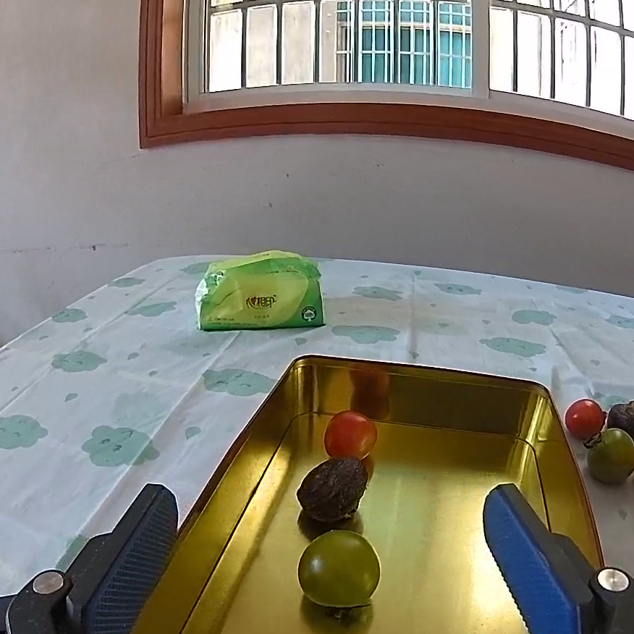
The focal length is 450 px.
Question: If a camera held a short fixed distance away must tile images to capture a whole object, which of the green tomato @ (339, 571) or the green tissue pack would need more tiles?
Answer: the green tissue pack

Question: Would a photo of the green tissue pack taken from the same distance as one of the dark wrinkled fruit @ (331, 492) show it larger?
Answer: yes

